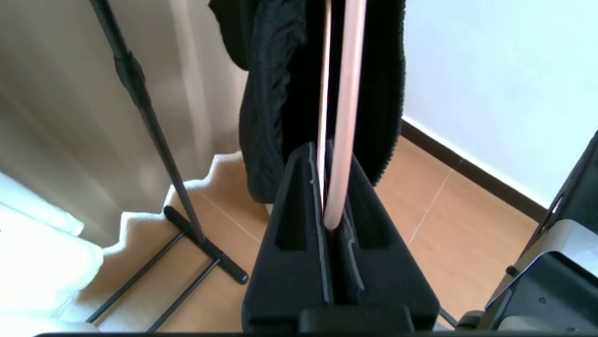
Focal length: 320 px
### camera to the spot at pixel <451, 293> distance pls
1.19 m

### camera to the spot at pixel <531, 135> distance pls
1.16 m

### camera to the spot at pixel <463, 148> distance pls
1.40 m

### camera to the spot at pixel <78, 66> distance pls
0.60 m

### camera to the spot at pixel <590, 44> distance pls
0.90 m

